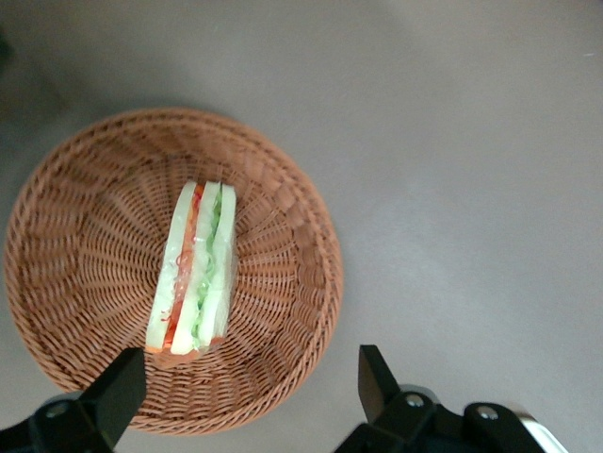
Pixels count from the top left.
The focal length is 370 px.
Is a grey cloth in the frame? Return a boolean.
False
How far away does the basket @ 302,237 sit from the point where this was shot? Round it.
0.33 m.
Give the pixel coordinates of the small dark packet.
Not in frame.
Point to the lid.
Can't see any lid.
Can you estimate how far pixel 504,194 is from pixel 225,97? Round it.
0.29 m.
